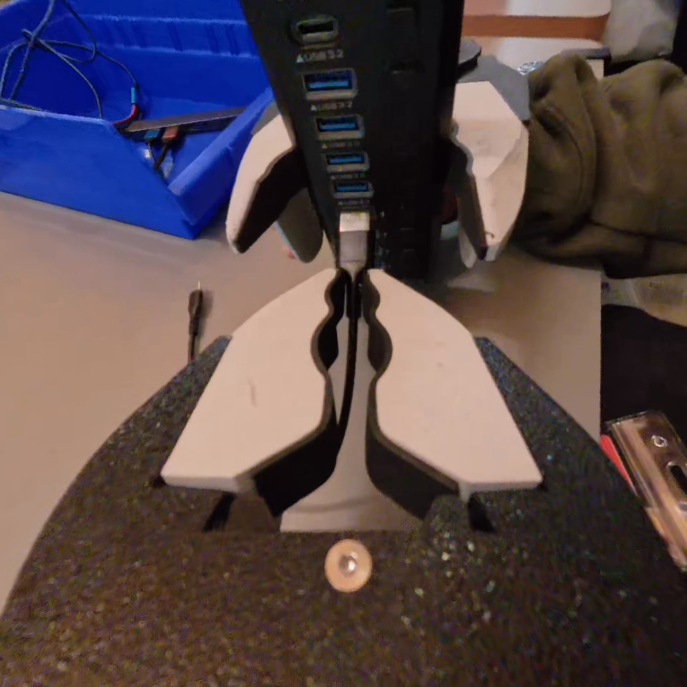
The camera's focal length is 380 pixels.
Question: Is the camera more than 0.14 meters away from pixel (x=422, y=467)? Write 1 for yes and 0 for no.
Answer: 0

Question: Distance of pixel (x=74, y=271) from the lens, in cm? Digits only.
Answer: 29.2

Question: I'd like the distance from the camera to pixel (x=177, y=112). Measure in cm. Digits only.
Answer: 39.3

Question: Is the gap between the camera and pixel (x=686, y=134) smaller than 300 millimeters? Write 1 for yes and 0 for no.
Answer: 1

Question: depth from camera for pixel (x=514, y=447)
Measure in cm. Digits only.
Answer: 7.0

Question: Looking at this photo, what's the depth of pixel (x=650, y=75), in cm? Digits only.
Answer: 19.2

